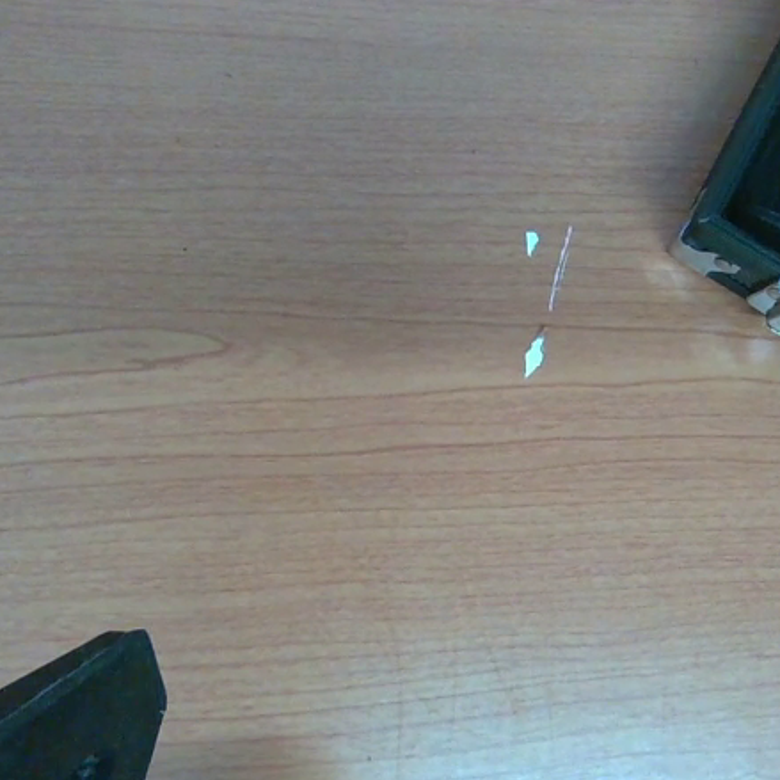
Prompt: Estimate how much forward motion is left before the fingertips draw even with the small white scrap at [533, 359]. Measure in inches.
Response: 5.8 inches

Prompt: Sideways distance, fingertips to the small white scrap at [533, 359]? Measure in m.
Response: right by 0.018 meters

